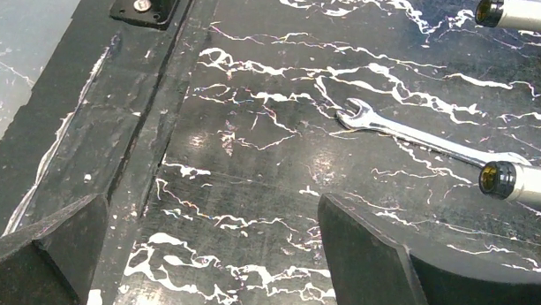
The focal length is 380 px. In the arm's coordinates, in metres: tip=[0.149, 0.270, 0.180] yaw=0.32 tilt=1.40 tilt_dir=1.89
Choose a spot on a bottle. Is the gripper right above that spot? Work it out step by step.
Bottle: pixel (511, 181)
Where the gripper would land: (211, 286)
Error right in the picture ≈ 0.215 m
Error up in the picture ≈ 0.056 m
Picture right, in the arm's axes = (cos(yaw), sin(yaw)) = (cos(0.32), sin(0.32)) = (0.949, 0.315)
Picture up, in the arm's axes = (-sin(yaw), cos(yaw)) = (-0.315, 0.949)
Move = error right × picture right + error up × picture up = 0.215 × (0.949, 0.315) + 0.056 × (-0.315, 0.949) = (0.186, 0.121) m
Goal = tip + move = (0.149, 0.270) + (0.186, 0.121) = (0.335, 0.391) m
Distance to move = √(0.186² + 0.121²) = 0.222 m
Lined up (within 0.02 m)? 0.222 ≥ 0.02, so no
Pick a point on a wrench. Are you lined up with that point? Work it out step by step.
Wrench: pixel (365, 119)
Where the gripper would land: (211, 286)
Error right in the picture ≈ 0.146 m
Error up in the picture ≈ 0.146 m
Picture right, in the arm's axes = (cos(yaw), sin(yaw)) = (cos(0.32), sin(0.32)) = (0.949, 0.315)
Picture up, in the arm's axes = (-sin(yaw), cos(yaw)) = (-0.315, 0.949)
Move = error right × picture right + error up × picture up = 0.146 × (0.949, 0.315) + 0.146 × (-0.315, 0.949) = (0.093, 0.185) m
Goal = tip + move = (0.149, 0.270) + (0.093, 0.185) = (0.242, 0.455) m
Distance to move = √(0.093² + 0.185²) = 0.207 m
Lined up (within 0.02 m)? 0.207 ≥ 0.02, so no
